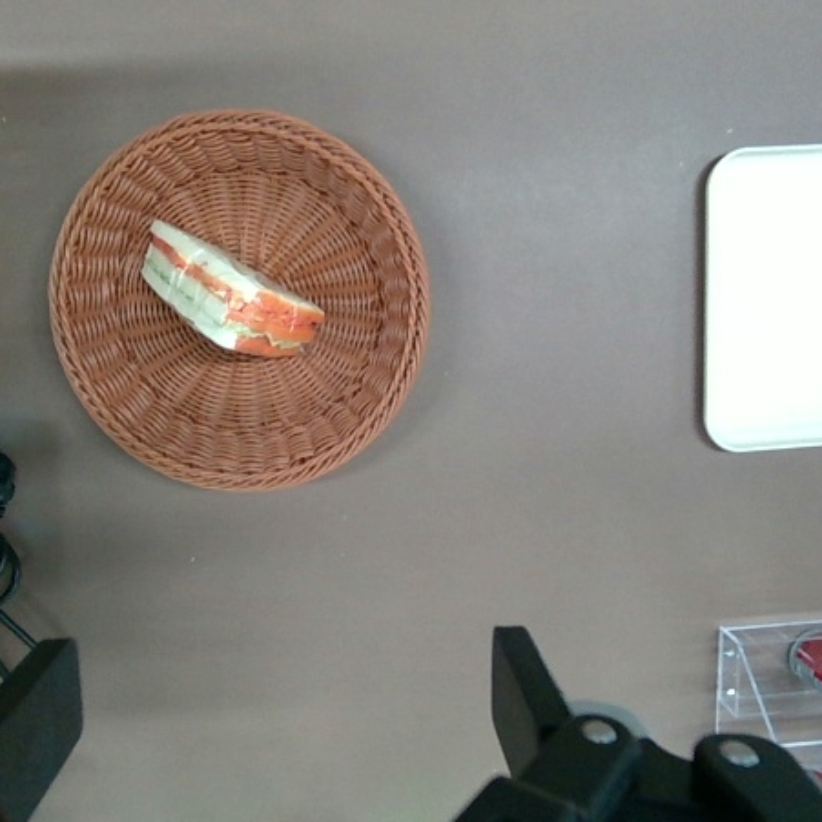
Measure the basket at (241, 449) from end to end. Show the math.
True size ~ 29.3 cm
Edges: (238, 110), (238, 489)
Apparent size = 489 - 110 = 379 px
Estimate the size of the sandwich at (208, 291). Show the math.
True size ~ 14.1 cm
Edges: (146, 255), (301, 346)
Apparent size = sqrt((301 - 146)**2 + (346 - 255)**2) = 180 px
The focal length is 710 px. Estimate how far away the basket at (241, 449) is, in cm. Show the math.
Depth = focal length * true size / apparent size = 710 * 29.3 / 379 = 54.9 cm
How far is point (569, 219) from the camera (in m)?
0.61
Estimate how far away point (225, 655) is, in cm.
64.5
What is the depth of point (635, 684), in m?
0.67
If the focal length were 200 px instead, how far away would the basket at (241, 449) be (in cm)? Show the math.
Depth = focal length * true size / apparent size = 200 * 29.3 / 379 = 15.5 cm
